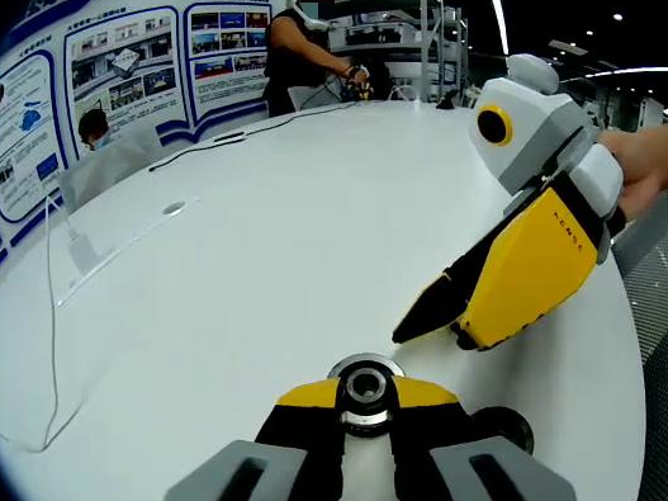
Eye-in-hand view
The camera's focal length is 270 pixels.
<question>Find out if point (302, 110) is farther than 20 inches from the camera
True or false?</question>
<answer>true</answer>
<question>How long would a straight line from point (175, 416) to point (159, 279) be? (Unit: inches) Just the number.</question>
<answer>6.2</answer>
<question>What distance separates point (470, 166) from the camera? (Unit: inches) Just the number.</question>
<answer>16.1</answer>
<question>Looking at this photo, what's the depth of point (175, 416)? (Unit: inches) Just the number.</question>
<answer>4.8</answer>
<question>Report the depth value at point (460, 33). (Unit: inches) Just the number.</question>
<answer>85.1</answer>
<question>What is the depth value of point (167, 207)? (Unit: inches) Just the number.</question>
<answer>15.4</answer>
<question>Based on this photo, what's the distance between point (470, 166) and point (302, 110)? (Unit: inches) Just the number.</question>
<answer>44.8</answer>
